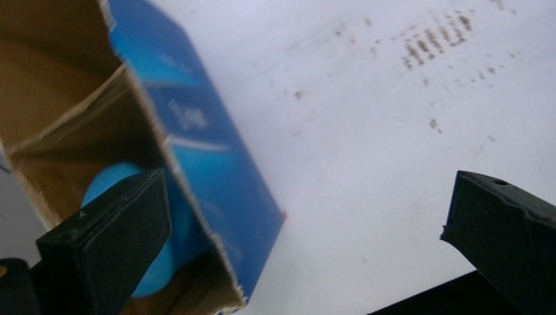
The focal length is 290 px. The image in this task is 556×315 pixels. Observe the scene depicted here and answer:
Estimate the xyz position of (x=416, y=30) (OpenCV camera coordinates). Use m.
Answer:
(0.141, -0.130, 0.288)

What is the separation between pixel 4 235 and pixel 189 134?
407 mm

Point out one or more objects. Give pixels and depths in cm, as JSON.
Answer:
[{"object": "box", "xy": [210, 158], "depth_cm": 21.2}]

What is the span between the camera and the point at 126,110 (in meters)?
0.205

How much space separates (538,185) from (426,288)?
0.509 feet

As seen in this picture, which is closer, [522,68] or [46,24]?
[46,24]

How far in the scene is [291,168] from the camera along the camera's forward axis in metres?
0.318

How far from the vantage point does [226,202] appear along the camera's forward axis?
0.201m

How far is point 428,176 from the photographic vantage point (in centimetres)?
30.0

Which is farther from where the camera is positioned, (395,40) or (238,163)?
(395,40)

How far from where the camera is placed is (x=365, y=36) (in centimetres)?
29.5

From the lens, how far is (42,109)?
21.1 cm

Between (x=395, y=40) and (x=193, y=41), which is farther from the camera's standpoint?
(x=193, y=41)

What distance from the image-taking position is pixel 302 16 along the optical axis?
30.1cm

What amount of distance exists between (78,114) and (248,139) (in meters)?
0.176

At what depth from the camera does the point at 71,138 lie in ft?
0.635

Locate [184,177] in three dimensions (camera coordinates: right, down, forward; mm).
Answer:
(-54, 11, 162)

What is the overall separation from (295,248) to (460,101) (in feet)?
0.772
